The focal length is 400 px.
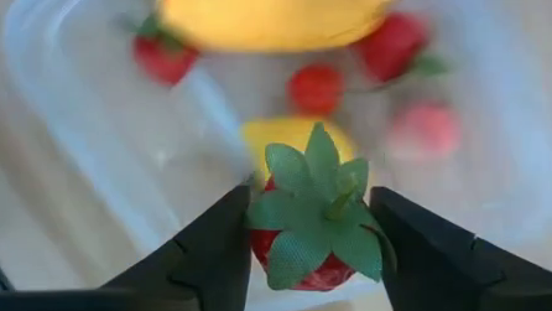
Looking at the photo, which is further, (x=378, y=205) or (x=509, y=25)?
(x=509, y=25)

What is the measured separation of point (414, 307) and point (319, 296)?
196mm

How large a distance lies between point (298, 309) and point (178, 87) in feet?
0.55

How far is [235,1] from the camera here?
0.546ft

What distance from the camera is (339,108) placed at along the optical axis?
0.692 feet

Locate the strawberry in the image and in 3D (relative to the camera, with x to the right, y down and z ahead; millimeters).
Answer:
[310,228], at (7, 15, 86)

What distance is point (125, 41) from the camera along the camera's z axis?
226mm

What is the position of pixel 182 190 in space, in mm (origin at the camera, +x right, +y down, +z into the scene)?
(-59, 22, 260)

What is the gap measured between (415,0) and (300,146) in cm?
8.6

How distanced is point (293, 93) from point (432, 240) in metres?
0.12

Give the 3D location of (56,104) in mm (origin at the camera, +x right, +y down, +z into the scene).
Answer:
(-140, -33, 257)

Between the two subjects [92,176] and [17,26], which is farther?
[92,176]

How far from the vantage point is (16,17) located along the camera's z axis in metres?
0.24

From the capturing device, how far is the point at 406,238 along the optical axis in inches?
3.30

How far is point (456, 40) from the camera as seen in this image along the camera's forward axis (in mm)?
183

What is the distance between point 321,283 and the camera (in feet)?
0.28

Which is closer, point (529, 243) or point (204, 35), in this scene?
point (204, 35)

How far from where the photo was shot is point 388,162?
0.715 feet
